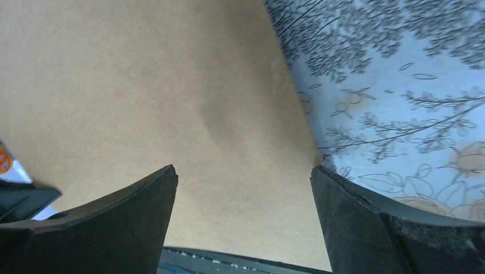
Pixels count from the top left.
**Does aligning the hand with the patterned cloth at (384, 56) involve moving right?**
yes

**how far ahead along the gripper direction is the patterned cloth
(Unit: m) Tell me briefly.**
0.027 meters more.

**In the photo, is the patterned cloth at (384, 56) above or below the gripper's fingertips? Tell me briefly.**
In the photo, the patterned cloth at (384, 56) is above the gripper's fingertips.

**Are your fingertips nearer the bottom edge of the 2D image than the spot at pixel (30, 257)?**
No.

